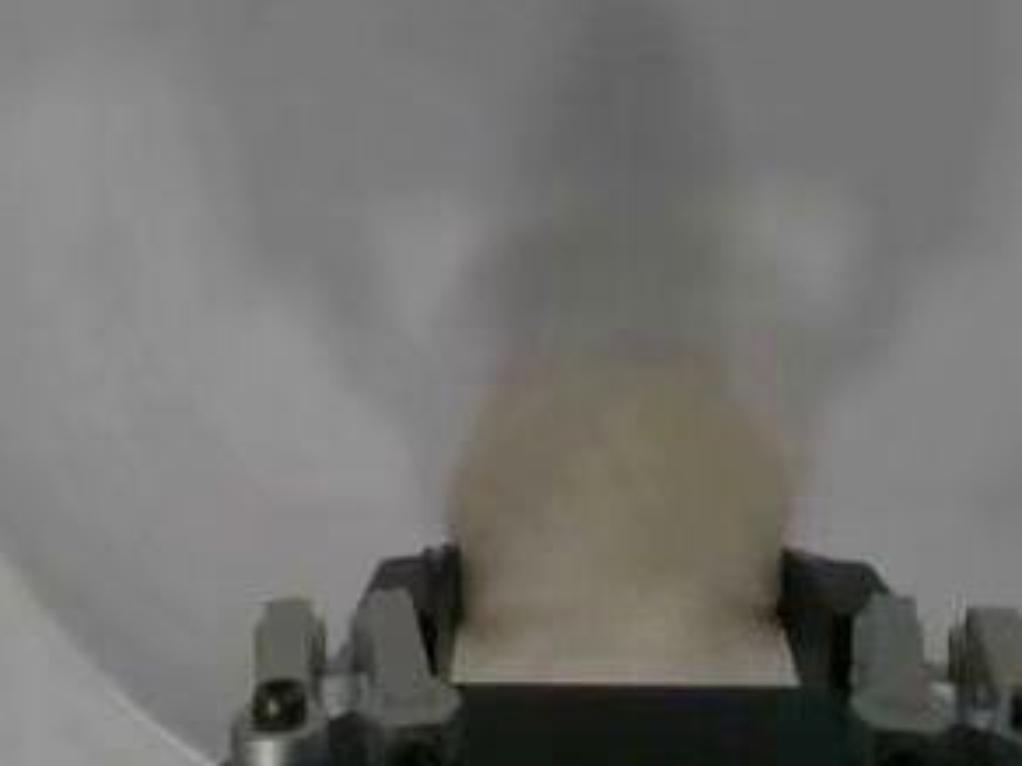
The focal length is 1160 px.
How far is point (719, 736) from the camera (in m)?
0.159
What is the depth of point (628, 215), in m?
0.255
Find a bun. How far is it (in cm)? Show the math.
Pixel: (621, 501)
Opposite edges: (449, 521), (789, 521)
Apparent size = 789 − 449 = 340 px
Actual size ≈ 7.6 cm
Distance from the camera = focal length × actual size ÷ apparent size = 1160 × 7.6 ÷ 340 = 25.9 cm
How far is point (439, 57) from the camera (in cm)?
24.8
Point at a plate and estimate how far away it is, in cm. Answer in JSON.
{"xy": [138, 187], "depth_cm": 24.0}
